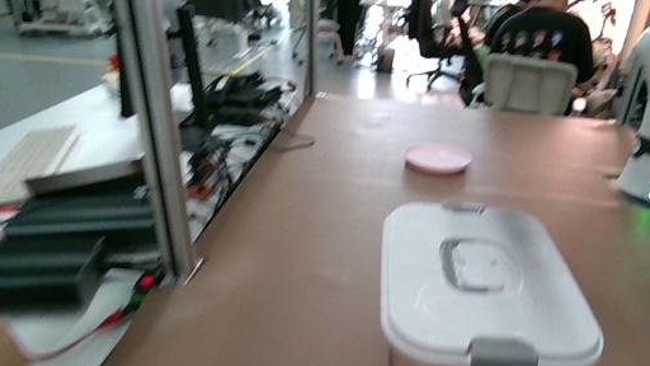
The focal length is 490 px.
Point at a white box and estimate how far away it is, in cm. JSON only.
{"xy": [490, 327], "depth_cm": 50.7}
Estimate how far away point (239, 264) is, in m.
0.854
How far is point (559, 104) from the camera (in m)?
2.346
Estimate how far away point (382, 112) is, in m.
1.736
